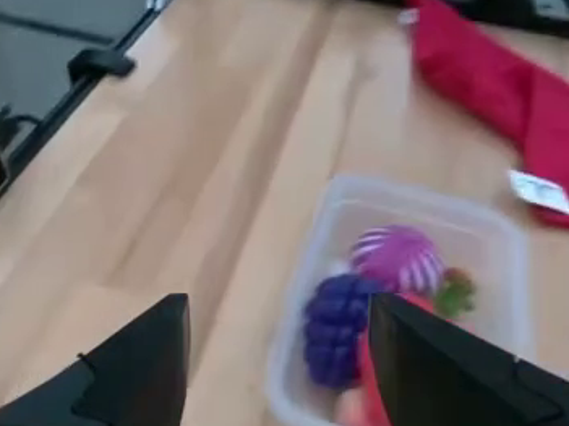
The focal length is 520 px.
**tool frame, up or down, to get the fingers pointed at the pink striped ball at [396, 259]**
It's down.

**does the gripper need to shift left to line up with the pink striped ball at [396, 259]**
No

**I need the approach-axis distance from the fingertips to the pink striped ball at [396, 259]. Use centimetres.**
Still 18.5 centimetres.

